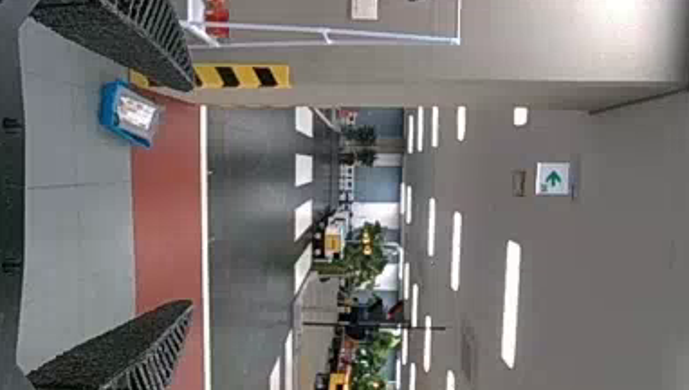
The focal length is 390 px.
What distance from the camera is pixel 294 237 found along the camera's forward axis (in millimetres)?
6709

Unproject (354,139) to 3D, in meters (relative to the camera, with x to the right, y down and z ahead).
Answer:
(0.362, -1.965, 13.995)

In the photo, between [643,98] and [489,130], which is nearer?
[643,98]

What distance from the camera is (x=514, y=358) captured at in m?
3.801

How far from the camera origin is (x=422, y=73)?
1.857m

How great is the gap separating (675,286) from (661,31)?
1.214m

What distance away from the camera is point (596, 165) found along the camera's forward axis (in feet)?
8.320

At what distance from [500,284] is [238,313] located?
9.166ft

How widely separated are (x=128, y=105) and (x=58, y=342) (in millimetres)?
1031

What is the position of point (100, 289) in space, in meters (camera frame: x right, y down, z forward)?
(-1.102, 0.428, 1.769)

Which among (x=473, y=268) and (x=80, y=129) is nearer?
(x=80, y=129)

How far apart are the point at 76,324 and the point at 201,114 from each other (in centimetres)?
163.5

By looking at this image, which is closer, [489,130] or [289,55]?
[289,55]

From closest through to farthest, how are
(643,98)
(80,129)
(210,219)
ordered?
(80,129) < (643,98) < (210,219)

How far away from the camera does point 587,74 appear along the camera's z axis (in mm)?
1805

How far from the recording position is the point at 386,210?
46.915 feet

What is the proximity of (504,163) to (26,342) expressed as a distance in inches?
165.36

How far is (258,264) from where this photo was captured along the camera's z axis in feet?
14.716

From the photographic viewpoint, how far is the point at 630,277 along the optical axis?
7.115 feet

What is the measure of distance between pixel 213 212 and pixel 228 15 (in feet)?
5.648

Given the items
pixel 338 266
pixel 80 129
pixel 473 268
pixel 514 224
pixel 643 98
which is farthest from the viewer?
pixel 338 266

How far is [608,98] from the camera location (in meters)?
2.109

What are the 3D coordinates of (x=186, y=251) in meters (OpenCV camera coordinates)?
(-1.060, 0.383, 2.640)
